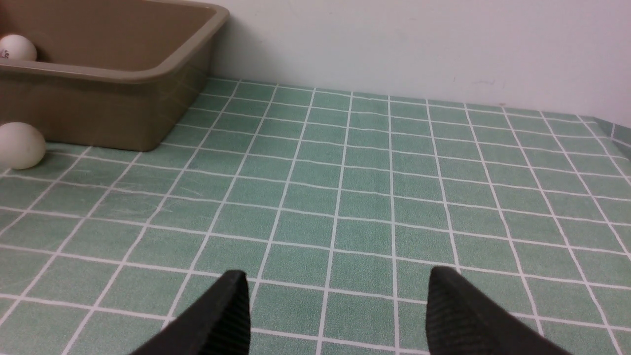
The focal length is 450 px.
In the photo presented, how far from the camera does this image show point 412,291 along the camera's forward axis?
1.019 feet

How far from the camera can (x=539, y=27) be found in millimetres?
515

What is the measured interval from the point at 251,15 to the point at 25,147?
282 mm

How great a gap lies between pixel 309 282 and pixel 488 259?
0.460 feet

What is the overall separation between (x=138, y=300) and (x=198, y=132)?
0.217m

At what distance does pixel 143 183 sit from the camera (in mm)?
384

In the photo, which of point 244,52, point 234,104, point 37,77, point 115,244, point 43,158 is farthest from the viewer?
point 244,52

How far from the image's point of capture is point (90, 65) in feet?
1.874

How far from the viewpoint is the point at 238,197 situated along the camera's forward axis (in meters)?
0.380

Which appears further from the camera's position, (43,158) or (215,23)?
(215,23)

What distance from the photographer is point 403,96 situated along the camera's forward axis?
0.575m

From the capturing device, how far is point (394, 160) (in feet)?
1.473

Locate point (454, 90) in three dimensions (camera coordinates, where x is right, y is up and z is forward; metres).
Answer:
(0.164, 0.120, 0.567)

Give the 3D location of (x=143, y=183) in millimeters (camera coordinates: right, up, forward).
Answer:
(-156, 2, 386)

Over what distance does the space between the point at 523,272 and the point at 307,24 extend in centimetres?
36.5

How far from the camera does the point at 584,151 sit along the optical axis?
49.6 centimetres

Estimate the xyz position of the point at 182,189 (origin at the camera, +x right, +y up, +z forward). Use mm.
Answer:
(-121, -3, 382)

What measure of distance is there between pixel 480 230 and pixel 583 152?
21.2 cm

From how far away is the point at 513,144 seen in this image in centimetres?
49.7

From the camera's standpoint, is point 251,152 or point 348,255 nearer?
point 348,255

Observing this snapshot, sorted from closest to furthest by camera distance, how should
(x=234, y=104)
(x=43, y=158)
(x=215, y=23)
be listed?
(x=43, y=158) → (x=215, y=23) → (x=234, y=104)

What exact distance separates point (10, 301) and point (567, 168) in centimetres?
49.0

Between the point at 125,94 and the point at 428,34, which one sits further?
the point at 428,34
